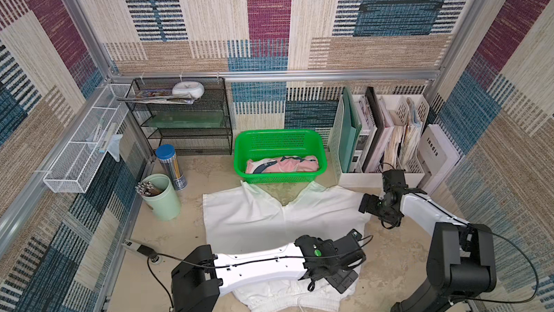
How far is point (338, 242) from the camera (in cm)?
58.5
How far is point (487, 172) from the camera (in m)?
0.790
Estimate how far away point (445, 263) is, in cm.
47.7
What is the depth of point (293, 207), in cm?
101.3
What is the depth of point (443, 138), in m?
0.960
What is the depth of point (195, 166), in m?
1.177
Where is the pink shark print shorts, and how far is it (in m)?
(288, 163), 1.068 m
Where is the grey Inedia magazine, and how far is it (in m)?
(437, 156), 0.958 m
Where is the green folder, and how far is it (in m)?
(350, 133), 0.884 m
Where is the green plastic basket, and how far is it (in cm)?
(286, 155), 110.3 cm
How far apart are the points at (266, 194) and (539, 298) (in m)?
0.823
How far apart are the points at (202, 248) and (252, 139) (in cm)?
78.1
